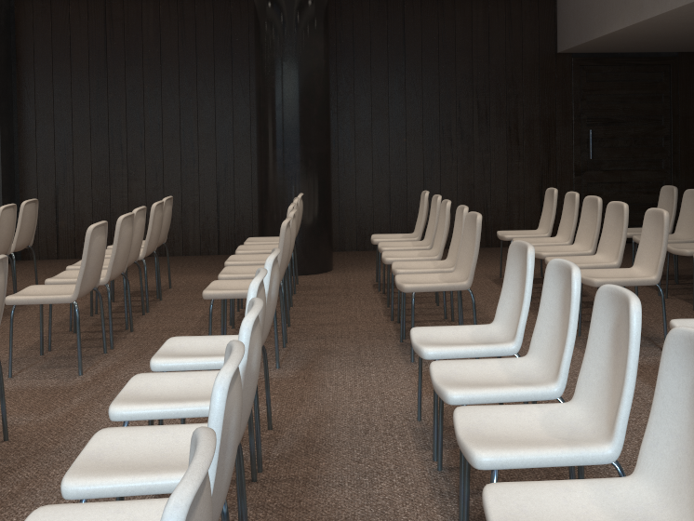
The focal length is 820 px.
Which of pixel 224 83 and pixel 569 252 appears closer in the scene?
pixel 569 252

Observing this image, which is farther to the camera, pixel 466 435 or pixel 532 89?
pixel 532 89

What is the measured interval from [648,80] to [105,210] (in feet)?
23.1

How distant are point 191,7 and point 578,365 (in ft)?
22.7

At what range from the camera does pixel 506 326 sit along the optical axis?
12.7 ft

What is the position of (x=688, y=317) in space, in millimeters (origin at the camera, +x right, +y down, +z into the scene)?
(2591, 433, 6154)

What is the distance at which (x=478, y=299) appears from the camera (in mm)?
7074

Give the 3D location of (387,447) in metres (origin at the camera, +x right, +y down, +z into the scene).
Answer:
(0.19, 0.83, 3.79)

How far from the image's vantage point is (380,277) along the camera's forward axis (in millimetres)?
8288

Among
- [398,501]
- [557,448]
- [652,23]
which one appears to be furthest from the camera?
[652,23]

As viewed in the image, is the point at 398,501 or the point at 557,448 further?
the point at 398,501

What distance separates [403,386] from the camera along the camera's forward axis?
4676 mm

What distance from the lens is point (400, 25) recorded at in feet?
32.4

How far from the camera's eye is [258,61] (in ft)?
27.5

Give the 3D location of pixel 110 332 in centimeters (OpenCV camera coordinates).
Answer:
(-159, 47, 569)

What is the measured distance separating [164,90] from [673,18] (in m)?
5.93

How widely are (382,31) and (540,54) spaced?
2031mm

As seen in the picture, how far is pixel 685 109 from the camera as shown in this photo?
10156mm

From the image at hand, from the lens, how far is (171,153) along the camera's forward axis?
10.0m

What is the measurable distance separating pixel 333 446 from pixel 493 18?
7.45 m

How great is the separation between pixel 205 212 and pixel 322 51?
2.82 meters

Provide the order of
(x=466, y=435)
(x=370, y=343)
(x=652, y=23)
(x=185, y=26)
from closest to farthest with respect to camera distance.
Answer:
(x=466, y=435)
(x=370, y=343)
(x=652, y=23)
(x=185, y=26)

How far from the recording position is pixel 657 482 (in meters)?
2.13
